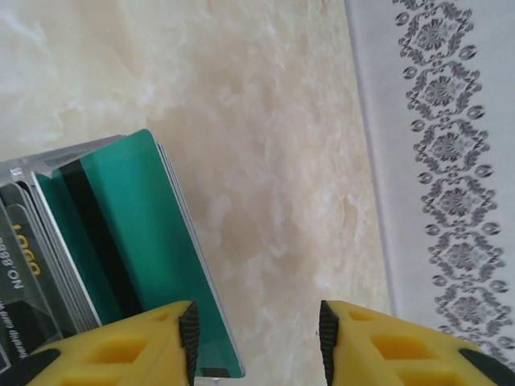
offset fingertips→the teal credit card at pixel x=118, y=186, gripper frame, all three axes
(in cm)

Left 4.3 cm, up 3.3 cm, forward 2.0 cm.

